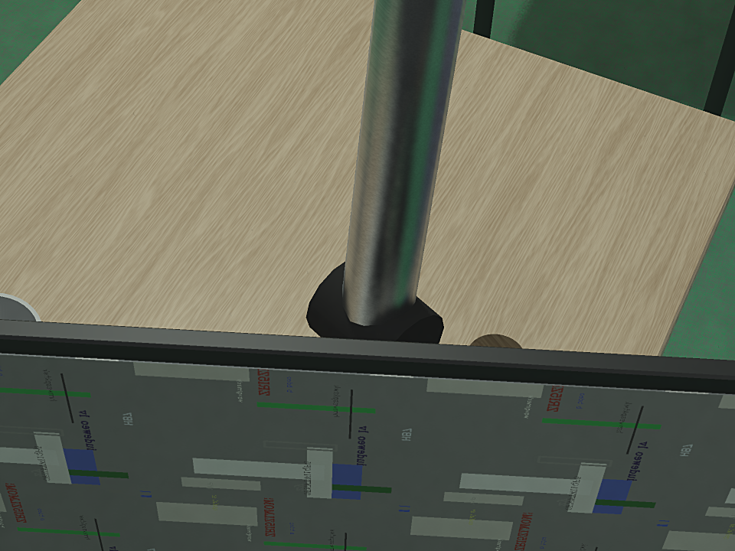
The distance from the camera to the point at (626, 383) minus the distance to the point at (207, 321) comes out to -24.9 inches.
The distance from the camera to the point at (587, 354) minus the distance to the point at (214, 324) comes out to -24.8 inches.
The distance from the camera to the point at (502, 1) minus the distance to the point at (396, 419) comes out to 78.7 inches.
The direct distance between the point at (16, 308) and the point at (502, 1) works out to 64.3 inches.
